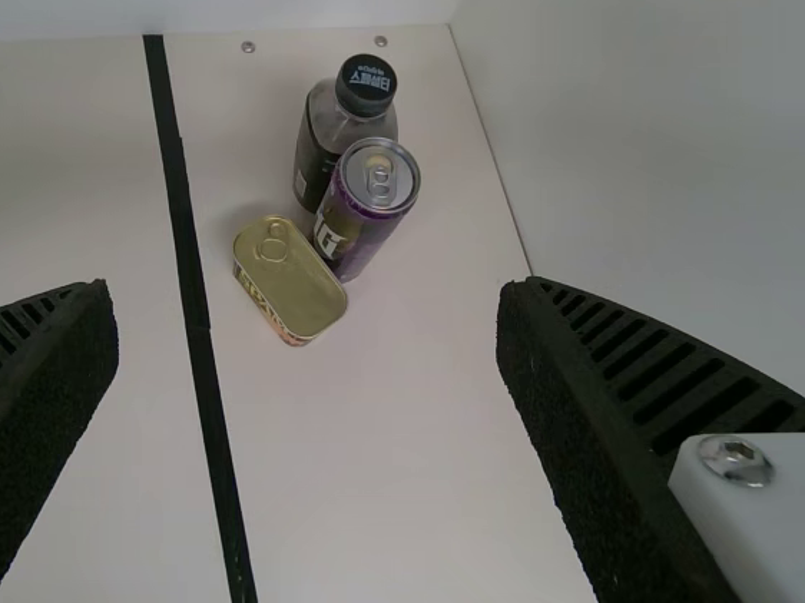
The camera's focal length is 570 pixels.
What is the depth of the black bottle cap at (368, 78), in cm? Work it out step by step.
True size ≈ 4.1 cm
Edge pixels: (354, 113), (377, 58)
Size in pixels = √((377 - 354)² + (113 - 58)²) = 60 px
Depth = focal length × true size / size in pixels = 570 × 4.1 / 60 = 39.0 cm
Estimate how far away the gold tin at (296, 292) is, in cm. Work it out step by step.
True size ≈ 10.0 cm
Edge pixels: (247, 226), (323, 328)
Size in pixels = √((323 - 247)² + (328 - 226)²) = 127 px
Depth = focal length × true size / size in pixels = 570 × 10.0 / 127 = 44.9 cm
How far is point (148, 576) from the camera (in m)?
0.389
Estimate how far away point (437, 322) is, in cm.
50.3
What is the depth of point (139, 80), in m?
0.519
